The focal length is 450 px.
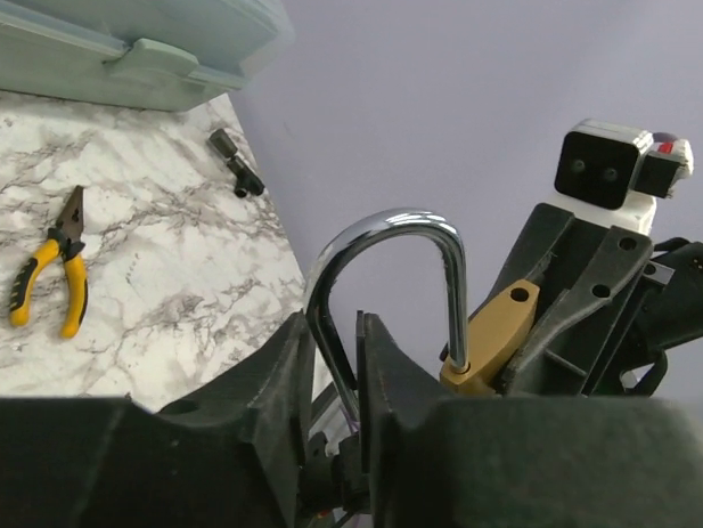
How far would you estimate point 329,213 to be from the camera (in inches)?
32.97

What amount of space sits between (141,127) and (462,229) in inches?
20.23

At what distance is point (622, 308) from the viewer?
0.729 ft

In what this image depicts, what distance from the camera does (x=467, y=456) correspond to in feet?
0.101

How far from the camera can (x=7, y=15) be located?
312mm

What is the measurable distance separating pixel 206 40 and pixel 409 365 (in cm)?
51.6

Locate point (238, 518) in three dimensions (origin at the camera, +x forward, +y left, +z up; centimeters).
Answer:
(6.7, 1.7, -3.9)

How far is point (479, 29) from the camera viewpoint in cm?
72.0

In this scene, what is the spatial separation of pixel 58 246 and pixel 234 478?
0.419m

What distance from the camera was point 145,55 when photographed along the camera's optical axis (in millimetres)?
423

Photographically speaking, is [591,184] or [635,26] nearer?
[591,184]

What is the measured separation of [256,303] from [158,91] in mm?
311

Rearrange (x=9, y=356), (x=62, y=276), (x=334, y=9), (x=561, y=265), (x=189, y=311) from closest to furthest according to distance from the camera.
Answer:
(x=561, y=265)
(x=9, y=356)
(x=62, y=276)
(x=189, y=311)
(x=334, y=9)

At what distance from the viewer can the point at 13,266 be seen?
0.366m

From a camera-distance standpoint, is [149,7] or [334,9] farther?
[334,9]

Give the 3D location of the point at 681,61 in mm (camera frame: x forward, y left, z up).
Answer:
(643, -483, 296)

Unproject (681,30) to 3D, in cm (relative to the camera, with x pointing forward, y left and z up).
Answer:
(63.8, -47.8, 33.8)

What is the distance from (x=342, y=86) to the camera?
0.801 meters

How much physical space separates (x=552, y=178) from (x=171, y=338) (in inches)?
24.00

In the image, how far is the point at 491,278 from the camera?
764mm

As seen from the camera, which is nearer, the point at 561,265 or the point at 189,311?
the point at 561,265

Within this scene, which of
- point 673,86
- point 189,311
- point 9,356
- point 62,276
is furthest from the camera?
point 673,86

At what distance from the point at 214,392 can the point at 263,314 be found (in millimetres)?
604
